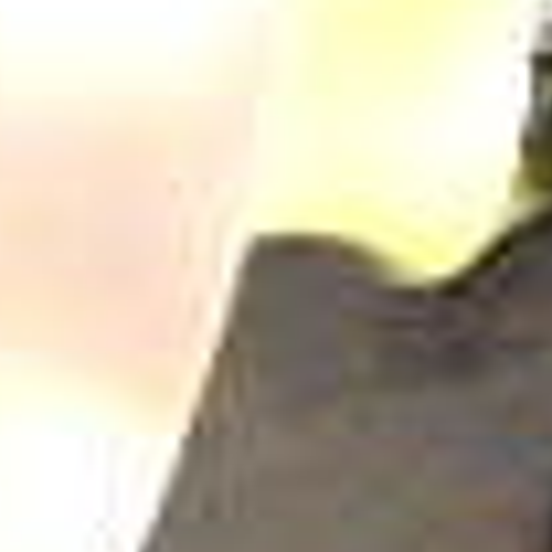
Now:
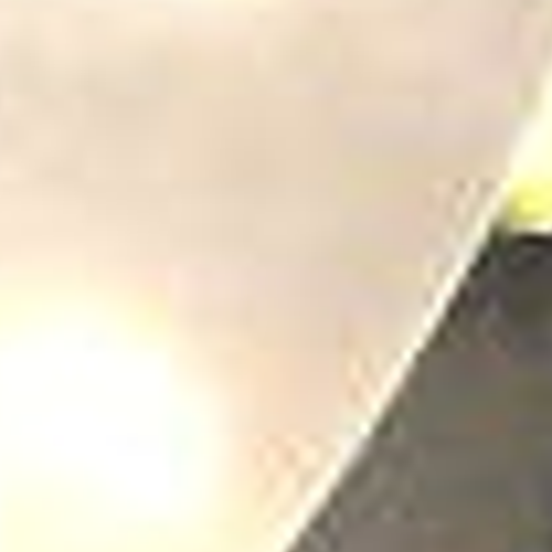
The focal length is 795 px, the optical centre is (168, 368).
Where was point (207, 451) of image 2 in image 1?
out of view
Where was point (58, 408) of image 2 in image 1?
out of view
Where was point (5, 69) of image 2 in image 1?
out of view
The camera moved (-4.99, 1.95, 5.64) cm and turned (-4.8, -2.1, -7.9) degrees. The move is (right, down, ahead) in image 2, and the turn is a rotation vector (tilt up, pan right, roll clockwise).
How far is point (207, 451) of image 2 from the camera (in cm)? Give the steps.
Match in image 1: out of view, so can't triangulate
Depth by eye ~ 13.7 cm
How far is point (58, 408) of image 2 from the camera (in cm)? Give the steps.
Match in image 1: out of view, so can't triangulate
Depth by eye ~ 11.4 cm
